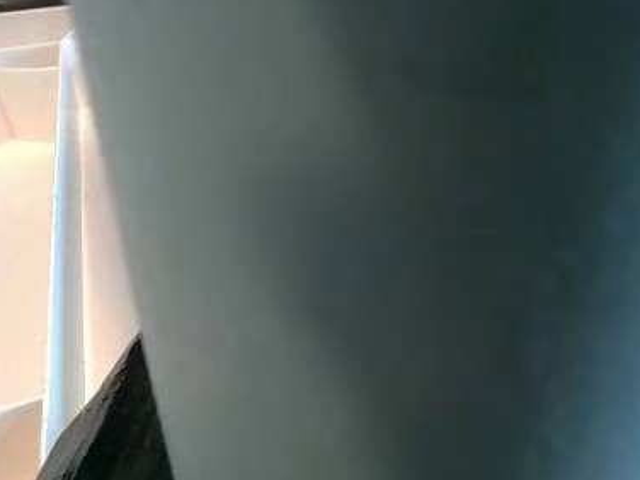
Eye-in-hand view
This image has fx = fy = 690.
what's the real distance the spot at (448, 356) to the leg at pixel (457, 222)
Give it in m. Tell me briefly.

Roughly 0.010 m.

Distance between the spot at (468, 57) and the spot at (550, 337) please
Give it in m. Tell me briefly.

Roughly 0.021 m.

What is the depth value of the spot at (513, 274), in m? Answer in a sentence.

The spot at (513, 274) sits about 0.047 m away.

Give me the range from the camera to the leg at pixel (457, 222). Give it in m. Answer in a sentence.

The camera is 0.046 m from the leg at pixel (457, 222).

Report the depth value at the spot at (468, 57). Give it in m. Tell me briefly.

0.042 m from the camera.

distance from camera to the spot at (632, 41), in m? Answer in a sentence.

The camera is 0.041 m from the spot at (632, 41).

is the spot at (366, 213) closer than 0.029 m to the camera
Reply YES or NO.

NO

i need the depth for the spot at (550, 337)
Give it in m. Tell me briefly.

Maybe 0.049 m.

